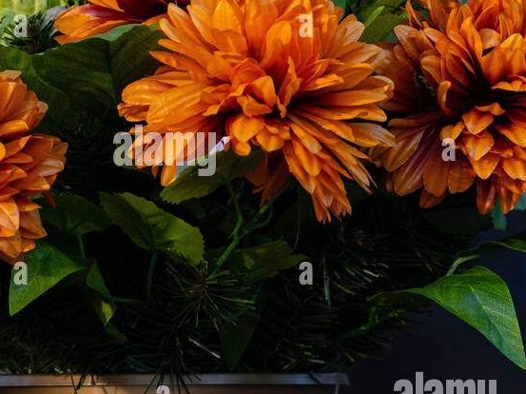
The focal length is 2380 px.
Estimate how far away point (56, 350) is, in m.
1.263
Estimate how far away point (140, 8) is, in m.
1.198
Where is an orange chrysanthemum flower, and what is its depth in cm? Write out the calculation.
Pixel: (267, 88)
Opposite edges: (156, 53), (391, 138)
Size in the image = √((391 - 156)² + (138 - 53)²) = 250 px
True size ≈ 11.7 cm
Distance = focal length × true size / size in the image = 2380 × 11.7 / 250 = 111.4 cm
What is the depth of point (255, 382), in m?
1.252
